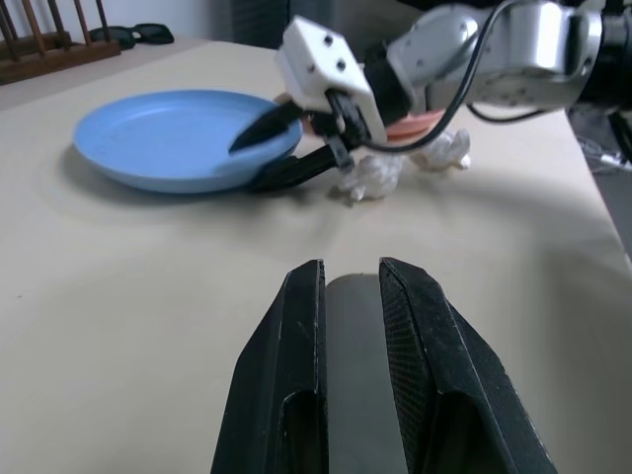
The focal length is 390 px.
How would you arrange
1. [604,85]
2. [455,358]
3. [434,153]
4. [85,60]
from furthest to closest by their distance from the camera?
[85,60] → [434,153] → [604,85] → [455,358]

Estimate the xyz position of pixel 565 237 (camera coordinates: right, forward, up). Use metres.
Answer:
(0.189, 0.293, 0.001)

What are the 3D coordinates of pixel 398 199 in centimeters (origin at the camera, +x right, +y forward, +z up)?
(6.6, 31.7, 3.2)

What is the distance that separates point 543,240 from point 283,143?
22.4 centimetres

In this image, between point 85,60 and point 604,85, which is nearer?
point 604,85

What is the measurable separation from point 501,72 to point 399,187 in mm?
114

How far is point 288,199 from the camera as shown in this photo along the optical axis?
306 millimetres

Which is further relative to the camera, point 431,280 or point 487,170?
point 487,170

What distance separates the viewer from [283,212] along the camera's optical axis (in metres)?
0.293

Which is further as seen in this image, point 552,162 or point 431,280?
point 552,162

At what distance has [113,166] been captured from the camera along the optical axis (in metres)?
0.314

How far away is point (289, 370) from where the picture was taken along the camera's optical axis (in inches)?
2.40

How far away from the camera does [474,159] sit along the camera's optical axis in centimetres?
38.4

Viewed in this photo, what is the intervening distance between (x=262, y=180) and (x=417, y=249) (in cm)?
13.1

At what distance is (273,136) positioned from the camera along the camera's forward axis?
0.294 meters

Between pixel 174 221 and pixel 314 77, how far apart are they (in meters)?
0.138

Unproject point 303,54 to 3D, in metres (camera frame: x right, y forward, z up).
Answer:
(-0.008, 0.229, 0.110)

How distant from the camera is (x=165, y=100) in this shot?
41.1 cm

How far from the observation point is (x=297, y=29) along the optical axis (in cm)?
23.0

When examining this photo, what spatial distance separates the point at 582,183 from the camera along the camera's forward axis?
363 mm

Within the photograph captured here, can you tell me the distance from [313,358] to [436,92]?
10.28 inches

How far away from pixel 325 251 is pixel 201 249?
81mm

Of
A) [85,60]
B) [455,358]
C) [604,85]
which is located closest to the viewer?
[455,358]
